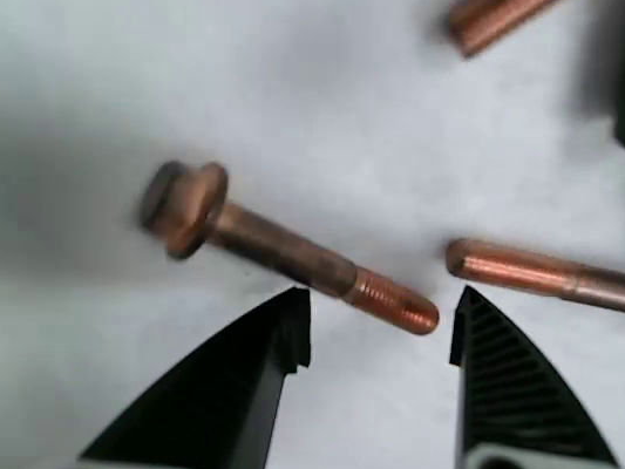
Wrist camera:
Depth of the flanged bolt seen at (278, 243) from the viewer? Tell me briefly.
Estimated at 12.1 cm.
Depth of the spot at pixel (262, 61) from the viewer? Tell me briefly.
Estimated at 10.0 cm.
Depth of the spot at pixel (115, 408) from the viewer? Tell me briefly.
Estimated at 16.0 cm.
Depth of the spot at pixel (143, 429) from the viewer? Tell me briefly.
Estimated at 8.8 cm.
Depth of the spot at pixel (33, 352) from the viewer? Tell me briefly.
Estimated at 14.4 cm.
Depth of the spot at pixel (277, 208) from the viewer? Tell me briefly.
Estimated at 12.1 cm.
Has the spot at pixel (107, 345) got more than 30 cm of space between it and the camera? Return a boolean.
False
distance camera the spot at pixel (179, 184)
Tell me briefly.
That's 11.0 cm.
